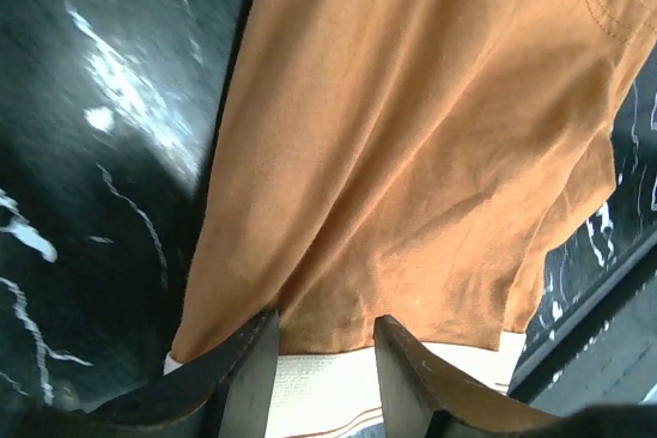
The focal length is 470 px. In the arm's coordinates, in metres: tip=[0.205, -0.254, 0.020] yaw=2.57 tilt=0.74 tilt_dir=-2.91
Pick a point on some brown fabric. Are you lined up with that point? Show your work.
Brown fabric: pixel (417, 122)
Where the gripper would land if lowered vertically: (318, 322)
Gap right in the image ≈ 0.029 m
Gap up in the image ≈ 0.062 m
Image right, in the arm's axes = (cos(yaw), sin(yaw)) = (cos(2.57), sin(2.57)) = (-0.841, 0.541)
Image up, in the arm's axes = (-sin(yaw), cos(yaw)) = (-0.541, -0.841)
Move = gap right × image right + gap up × image up = 0.029 × (-0.841, 0.541) + 0.062 × (-0.541, -0.841) = (-0.058, -0.036) m
Target = tip + move = (0.205, -0.254) + (-0.058, -0.036) = (0.147, -0.290) m
Distance to move = √((-0.058)² + (-0.036)²) = 0.068 m
Lined up (within 0.02 m)? 0.068 ≥ 0.02, so no
